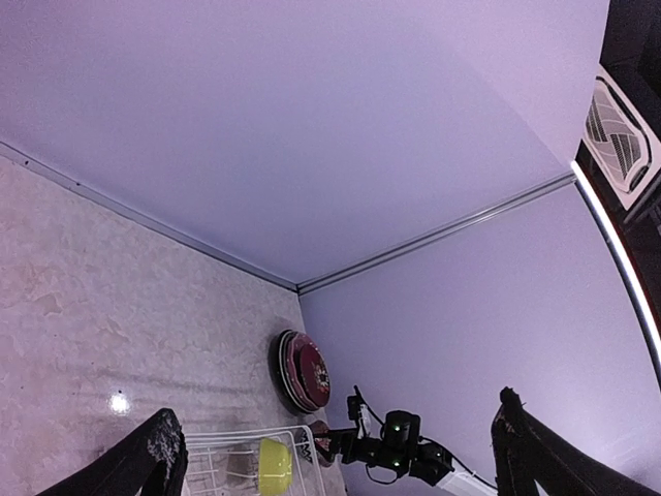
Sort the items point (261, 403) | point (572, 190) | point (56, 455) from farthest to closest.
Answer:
point (572, 190), point (261, 403), point (56, 455)

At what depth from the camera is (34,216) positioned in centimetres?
38.9

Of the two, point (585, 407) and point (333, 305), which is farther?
point (333, 305)

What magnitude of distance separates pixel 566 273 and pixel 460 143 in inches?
20.71

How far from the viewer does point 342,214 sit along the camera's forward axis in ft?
2.756

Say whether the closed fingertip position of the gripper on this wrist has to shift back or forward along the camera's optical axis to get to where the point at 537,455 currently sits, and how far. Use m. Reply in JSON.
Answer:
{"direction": "back", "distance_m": 0.027}

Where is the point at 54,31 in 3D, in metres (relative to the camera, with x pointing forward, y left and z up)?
(0.282, 0.321, 0.251)

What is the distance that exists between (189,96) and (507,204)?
0.908m

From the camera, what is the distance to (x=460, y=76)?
52.8 centimetres

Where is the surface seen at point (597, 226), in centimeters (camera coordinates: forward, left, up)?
(87.9, -78.4, 6.5)

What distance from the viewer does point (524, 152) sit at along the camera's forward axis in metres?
0.779

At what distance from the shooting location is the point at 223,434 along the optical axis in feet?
1.895

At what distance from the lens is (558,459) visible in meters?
0.060

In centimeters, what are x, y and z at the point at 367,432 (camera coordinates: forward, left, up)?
(70.1, -7.5, -38.6)

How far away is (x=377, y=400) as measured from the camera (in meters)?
0.995

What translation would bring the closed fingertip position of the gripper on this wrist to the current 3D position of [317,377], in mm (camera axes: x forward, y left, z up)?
(788, 37, -274)

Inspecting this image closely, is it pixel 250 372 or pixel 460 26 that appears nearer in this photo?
pixel 460 26

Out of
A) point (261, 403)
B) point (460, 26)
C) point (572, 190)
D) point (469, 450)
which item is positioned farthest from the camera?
point (572, 190)

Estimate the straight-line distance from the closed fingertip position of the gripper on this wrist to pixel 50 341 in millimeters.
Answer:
447

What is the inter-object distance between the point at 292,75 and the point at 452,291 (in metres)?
0.767

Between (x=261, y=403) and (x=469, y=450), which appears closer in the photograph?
(x=261, y=403)

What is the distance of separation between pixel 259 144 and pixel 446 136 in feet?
1.183

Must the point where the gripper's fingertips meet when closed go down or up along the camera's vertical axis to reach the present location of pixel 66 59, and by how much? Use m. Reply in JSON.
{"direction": "up", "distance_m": 0.282}

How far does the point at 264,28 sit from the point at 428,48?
0.238 meters

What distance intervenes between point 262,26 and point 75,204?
1.253 feet

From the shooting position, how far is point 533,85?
57.2cm

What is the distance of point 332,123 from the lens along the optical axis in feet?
1.874
